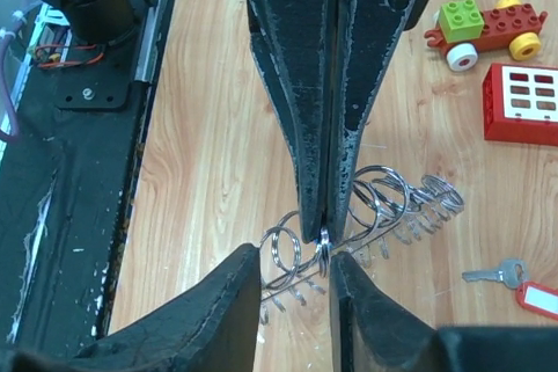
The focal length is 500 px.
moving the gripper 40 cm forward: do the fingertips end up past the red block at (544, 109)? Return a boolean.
true
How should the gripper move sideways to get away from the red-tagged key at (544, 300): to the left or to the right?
left
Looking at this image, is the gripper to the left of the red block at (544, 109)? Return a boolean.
true
